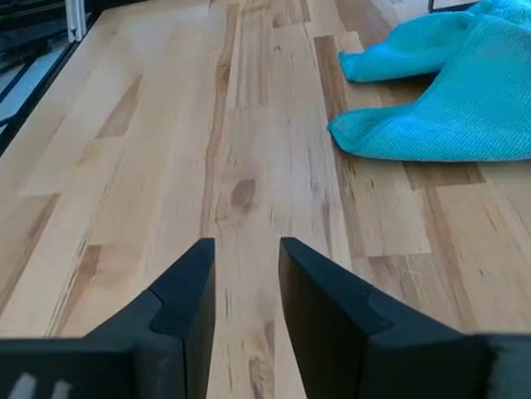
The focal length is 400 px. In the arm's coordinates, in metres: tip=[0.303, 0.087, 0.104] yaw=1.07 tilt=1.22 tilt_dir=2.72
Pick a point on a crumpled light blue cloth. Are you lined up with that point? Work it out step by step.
Crumpled light blue cloth: at (466, 98)
Spot straight below the gripper: below the image
Offset right in the image ≈ 0.144 m
Offset up in the image ≈ 0.174 m
Image right, in the arm's axes = (cos(yaw), sin(yaw)) = (cos(1.07), sin(1.07)) = (0.480, 0.877)
Image up, in the arm's axes = (-sin(yaw), cos(yaw)) = (-0.877, 0.480)
Move = offset right * image right + offset up * image up = 0.144 * (0.480, 0.877) + 0.174 * (-0.877, 0.480) = (-0.083, 0.210) m
Goal = tip + move = (0.303, 0.087) + (-0.083, 0.210) = (0.220, 0.297) m
Distance to move = sqrt((-0.083)^2 + 0.210^2) = 0.226 m
Lined up (within 0.02 m)? 0.226 >= 0.02, so no
